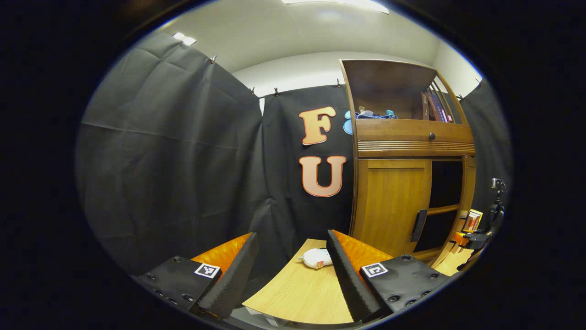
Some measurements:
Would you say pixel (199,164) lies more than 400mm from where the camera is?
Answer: Yes.
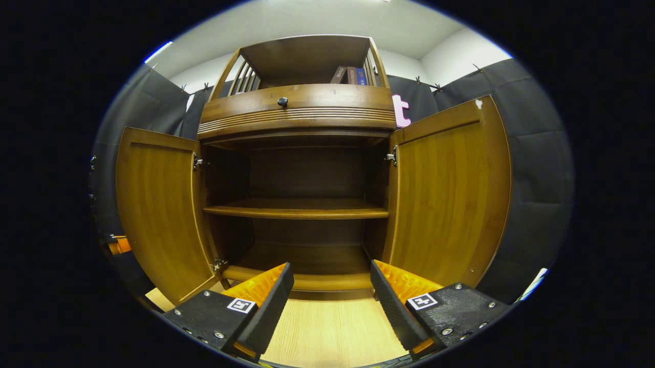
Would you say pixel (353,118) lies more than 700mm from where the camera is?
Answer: No.
